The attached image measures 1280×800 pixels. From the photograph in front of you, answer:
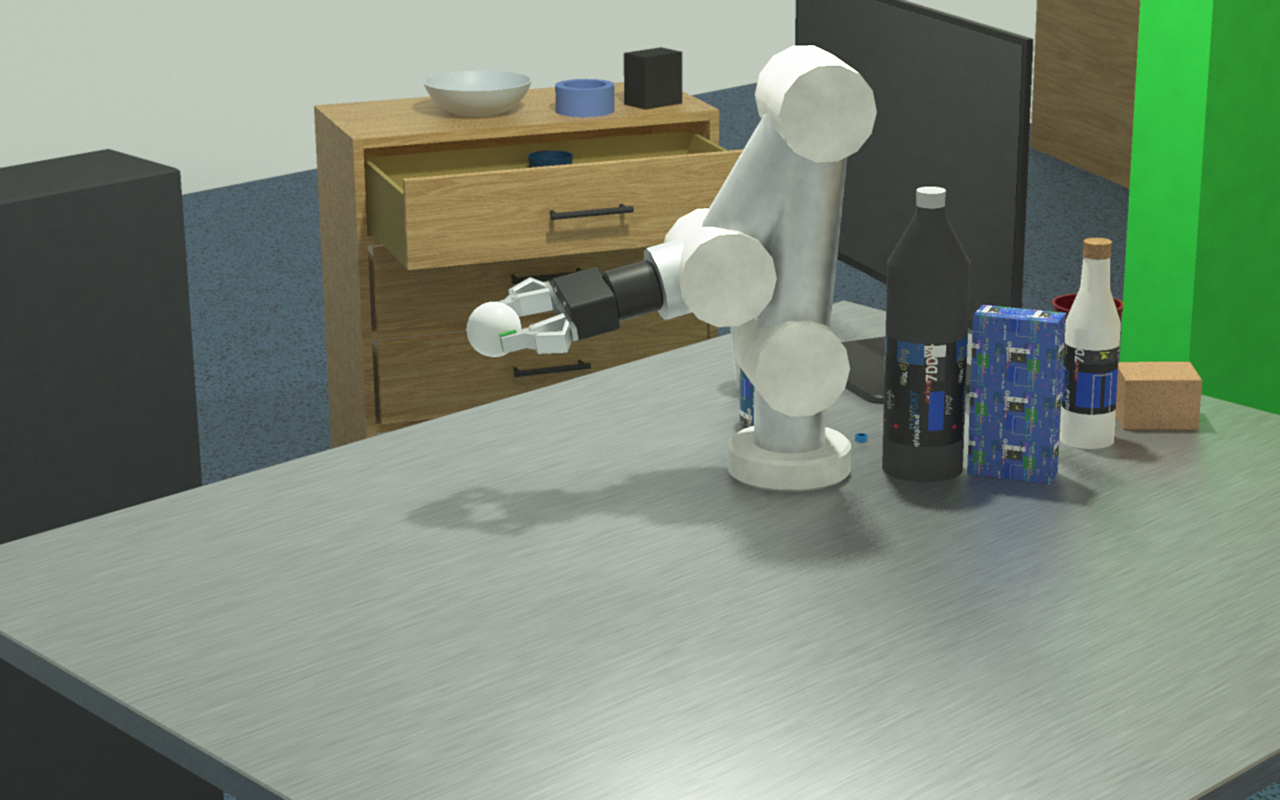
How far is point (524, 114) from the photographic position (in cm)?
421.5

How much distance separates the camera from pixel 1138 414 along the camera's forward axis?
2734mm

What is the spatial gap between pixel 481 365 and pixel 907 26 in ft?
5.185

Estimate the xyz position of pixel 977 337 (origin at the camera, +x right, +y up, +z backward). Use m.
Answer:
(0.359, 0.066, -2.554)

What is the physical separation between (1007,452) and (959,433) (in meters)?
0.055

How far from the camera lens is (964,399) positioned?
2583mm

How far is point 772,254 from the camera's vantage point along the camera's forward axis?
8.260 feet

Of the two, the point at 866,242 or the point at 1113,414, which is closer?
the point at 1113,414

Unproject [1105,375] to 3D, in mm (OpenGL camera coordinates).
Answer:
(514, 27, -2655)

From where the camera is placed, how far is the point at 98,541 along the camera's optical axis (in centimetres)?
243.7

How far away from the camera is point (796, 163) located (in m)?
2.476

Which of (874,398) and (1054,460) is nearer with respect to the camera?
(1054,460)

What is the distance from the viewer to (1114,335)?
2.646 metres

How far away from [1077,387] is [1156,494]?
177 millimetres

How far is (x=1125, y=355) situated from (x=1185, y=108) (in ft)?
1.424

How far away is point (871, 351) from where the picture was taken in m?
3.000

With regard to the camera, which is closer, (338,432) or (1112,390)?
(1112,390)
